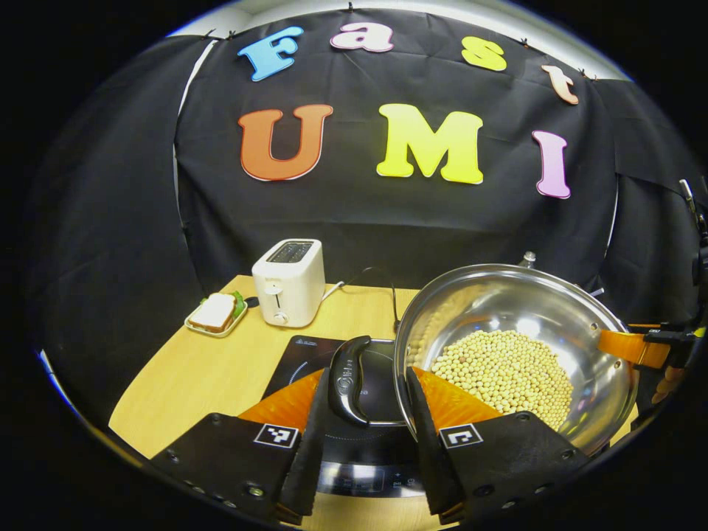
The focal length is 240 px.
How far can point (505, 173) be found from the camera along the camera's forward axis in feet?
1.909

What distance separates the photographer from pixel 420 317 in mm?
166

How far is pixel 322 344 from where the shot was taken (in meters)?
0.395

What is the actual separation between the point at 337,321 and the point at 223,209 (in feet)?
1.788

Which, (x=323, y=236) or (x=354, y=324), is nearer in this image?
(x=354, y=324)

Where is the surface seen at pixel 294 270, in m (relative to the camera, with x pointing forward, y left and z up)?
(0.443, 0.114, -0.010)

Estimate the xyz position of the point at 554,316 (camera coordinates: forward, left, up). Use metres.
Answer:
(0.180, -0.214, -0.063)

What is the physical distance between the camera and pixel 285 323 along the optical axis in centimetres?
47.8

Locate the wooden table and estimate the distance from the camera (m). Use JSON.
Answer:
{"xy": [200, 376], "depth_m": 0.326}

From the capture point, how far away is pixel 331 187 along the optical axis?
0.667 meters

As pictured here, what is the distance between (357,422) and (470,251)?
0.737 metres

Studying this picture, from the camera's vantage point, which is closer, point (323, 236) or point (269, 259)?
point (269, 259)

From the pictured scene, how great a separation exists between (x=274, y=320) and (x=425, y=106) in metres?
0.776

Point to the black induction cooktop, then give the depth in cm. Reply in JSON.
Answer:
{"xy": [304, 354], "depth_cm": 36.5}

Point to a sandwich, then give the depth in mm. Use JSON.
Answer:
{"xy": [217, 313], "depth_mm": 463}

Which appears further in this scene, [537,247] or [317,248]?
[537,247]

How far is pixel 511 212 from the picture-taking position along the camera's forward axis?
62.5 centimetres

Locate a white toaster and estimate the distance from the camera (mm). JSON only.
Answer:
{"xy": [289, 280], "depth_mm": 439}

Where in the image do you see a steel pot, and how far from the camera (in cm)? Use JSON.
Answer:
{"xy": [532, 299], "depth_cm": 19.3}

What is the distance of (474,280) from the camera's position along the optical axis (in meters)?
0.195

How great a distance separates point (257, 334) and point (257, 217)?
421mm

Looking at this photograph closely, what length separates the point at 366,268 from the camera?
750 mm
